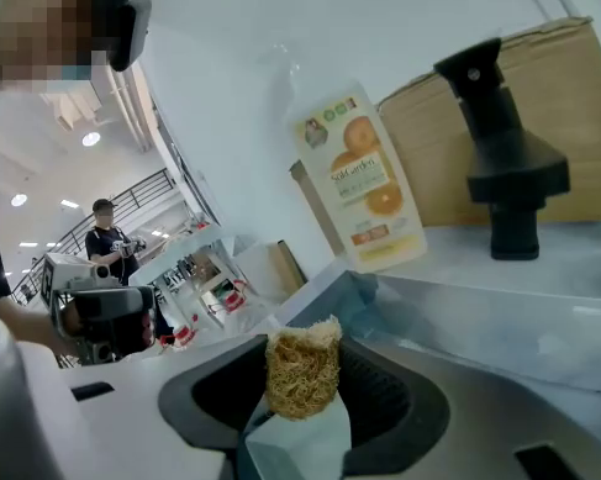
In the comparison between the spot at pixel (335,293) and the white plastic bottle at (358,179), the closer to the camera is the white plastic bottle at (358,179).
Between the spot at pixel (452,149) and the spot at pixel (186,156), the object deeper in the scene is the spot at pixel (186,156).
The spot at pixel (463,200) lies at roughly 20.1 cm from the camera.
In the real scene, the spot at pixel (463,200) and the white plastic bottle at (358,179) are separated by 16.2 cm, point to point.
